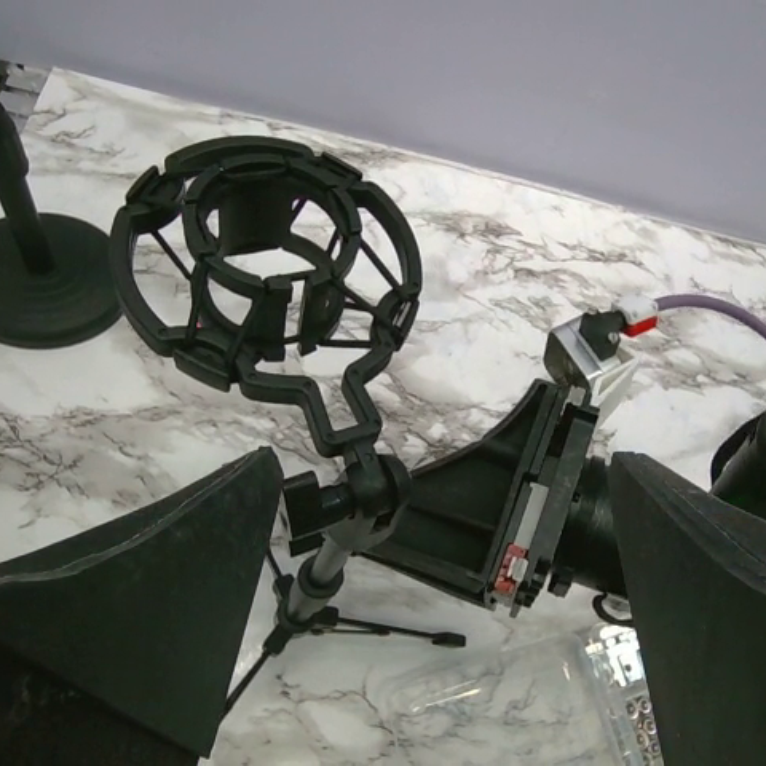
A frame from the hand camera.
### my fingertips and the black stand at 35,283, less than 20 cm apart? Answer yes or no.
no

